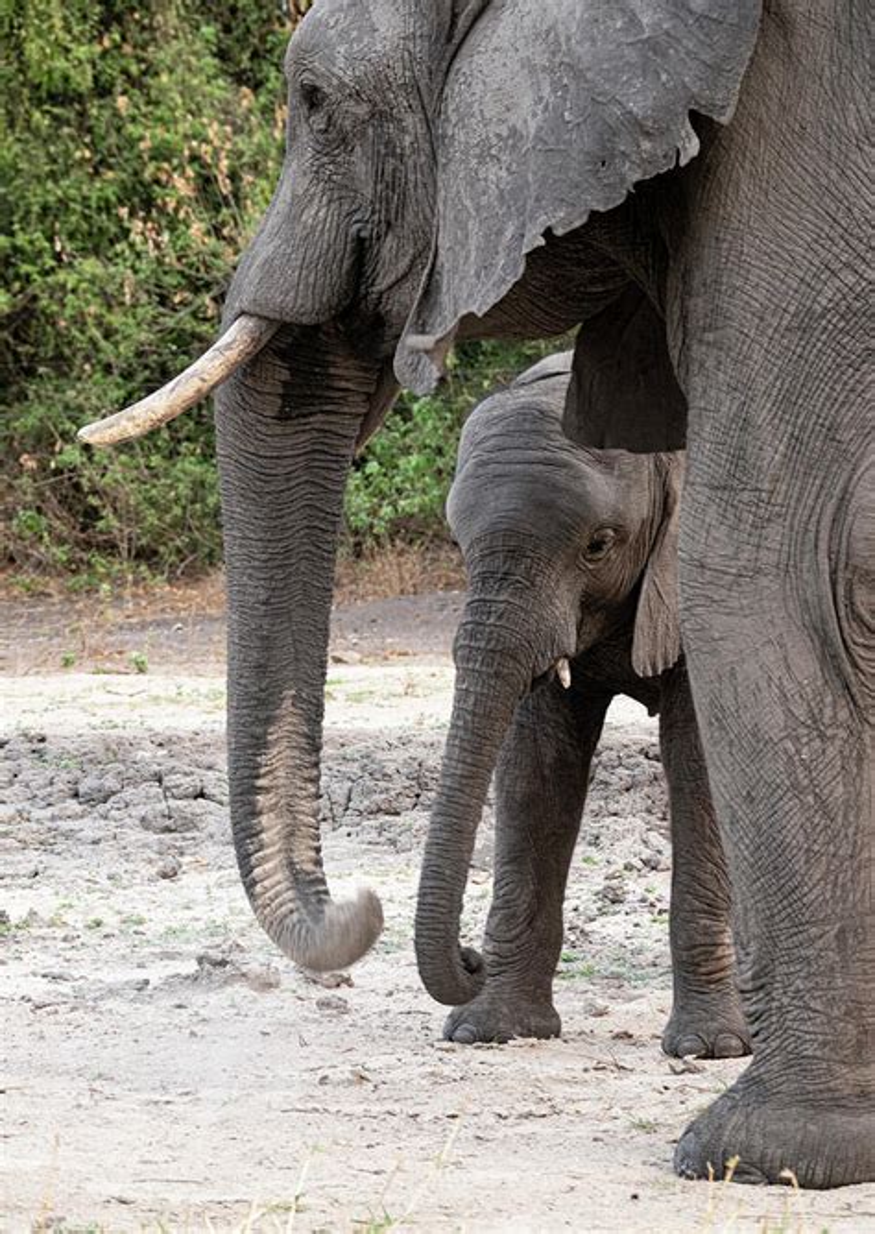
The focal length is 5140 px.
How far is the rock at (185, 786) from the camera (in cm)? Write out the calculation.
Edges: (161, 786), (204, 786)
Physical size ≈ 17.0 cm
Apparent size = 204 - 161 = 43 px
Depth = focal length * physical size / apparent size = 5140 * 17.0 / 43 = 2032.1 cm
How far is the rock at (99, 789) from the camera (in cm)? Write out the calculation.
Edges: (75, 792), (122, 787)
Physical size ≈ 18.5 cm
Apparent size = sqrt((122 - 75)^2 + (792 - 787)^2) = 47 px
Depth = focal length * physical size / apparent size = 5140 * 18.5 / 47 = 2023.2 cm
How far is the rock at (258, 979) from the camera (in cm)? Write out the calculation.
Edges: (242, 979), (281, 979)
Physical size ≈ 11.0 cm
Apparent size = 281 - 242 = 39 px
Depth = focal length * physical size / apparent size = 5140 * 11.0 / 39 = 1449.7 cm
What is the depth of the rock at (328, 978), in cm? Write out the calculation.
Edges: (301, 977), (353, 982)
Physical size ≈ 14.9 cm
Apparent size = sqrt((353 - 301)^2 + (982 - 977)^2) = 52 px
Depth = focal length * physical size / apparent size = 5140 * 14.9 / 52 = 1472.8 cm
